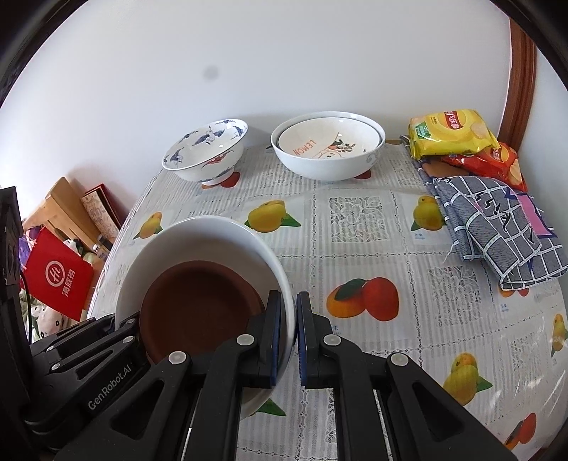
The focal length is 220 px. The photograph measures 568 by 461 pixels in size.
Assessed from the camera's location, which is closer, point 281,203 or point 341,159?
point 341,159

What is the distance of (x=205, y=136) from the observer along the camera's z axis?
0.427m

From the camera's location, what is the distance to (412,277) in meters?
0.235

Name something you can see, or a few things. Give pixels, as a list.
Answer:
- checked cloth (497,220)

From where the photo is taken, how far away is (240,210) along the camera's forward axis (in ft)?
1.110

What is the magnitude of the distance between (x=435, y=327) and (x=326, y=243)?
6.95 inches

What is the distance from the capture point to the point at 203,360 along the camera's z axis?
0.228 feet

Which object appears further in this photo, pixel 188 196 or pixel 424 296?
pixel 188 196

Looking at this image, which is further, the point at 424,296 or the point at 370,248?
the point at 370,248

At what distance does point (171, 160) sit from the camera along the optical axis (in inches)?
14.88

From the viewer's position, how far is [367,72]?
1.065 ft

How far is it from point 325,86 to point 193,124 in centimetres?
31.3

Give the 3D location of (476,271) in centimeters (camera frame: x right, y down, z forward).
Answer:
(25.3, 4.0, 21.3)

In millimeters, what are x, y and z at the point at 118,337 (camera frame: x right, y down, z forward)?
(-87, 49, 79)

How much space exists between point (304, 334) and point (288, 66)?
1.513ft

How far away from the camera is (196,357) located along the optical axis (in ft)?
0.230

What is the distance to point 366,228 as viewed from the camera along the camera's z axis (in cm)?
28.9

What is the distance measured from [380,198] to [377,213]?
0.097 ft
